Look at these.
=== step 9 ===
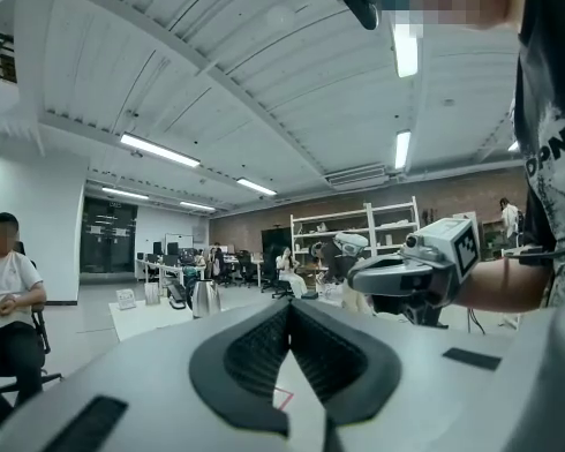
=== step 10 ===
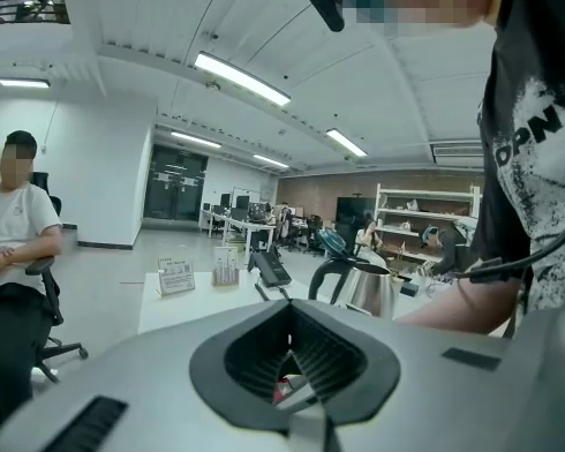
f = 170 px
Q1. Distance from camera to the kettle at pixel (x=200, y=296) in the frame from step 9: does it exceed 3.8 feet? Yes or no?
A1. no

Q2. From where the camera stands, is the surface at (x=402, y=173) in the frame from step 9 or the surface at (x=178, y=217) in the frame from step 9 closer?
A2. The surface at (x=402, y=173) in the frame from step 9 sits closer.

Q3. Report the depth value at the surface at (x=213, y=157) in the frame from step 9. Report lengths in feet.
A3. Close to 10.2 feet.

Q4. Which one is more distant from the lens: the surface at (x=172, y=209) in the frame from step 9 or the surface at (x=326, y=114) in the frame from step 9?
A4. The surface at (x=172, y=209) in the frame from step 9 is further.

